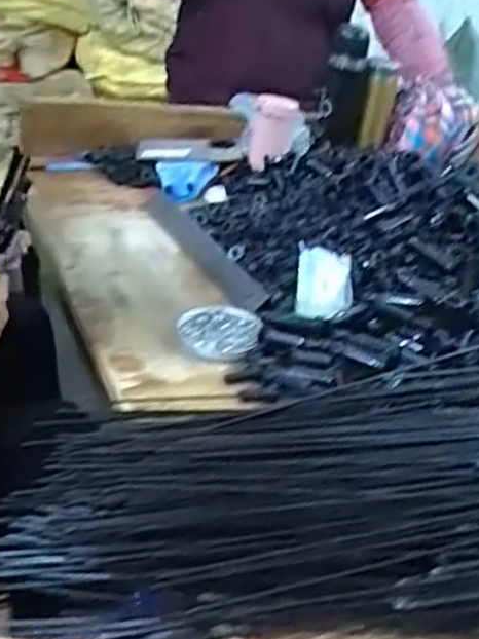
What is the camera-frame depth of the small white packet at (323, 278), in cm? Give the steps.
Opposite edges: (323, 247), (323, 321)
True span across the view ~ 8.6 cm
Span in the image = 321 - 247 = 74 px
Focal length ~ 710 px
Distance = focal length * true span / span in the image = 710 * 8.6 / 74 = 82.5 cm
